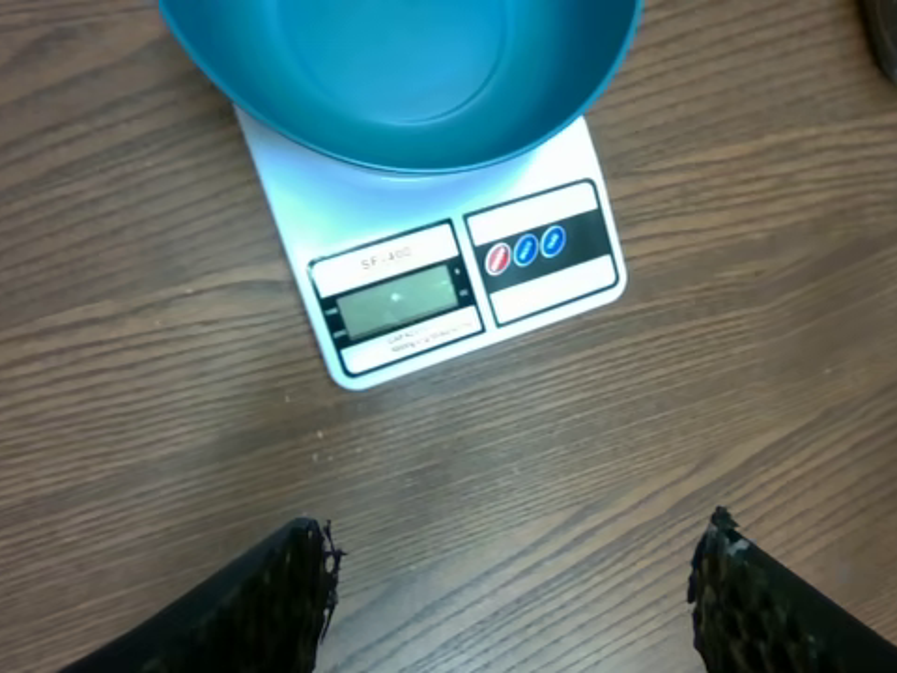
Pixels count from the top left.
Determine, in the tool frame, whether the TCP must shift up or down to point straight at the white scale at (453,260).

Down

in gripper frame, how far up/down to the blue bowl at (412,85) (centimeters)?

Up by 5.5 cm

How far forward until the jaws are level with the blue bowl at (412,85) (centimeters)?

21.1 cm

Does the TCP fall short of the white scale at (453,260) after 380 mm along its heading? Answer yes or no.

No

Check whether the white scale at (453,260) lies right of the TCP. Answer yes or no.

No

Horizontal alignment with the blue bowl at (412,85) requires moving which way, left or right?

Left

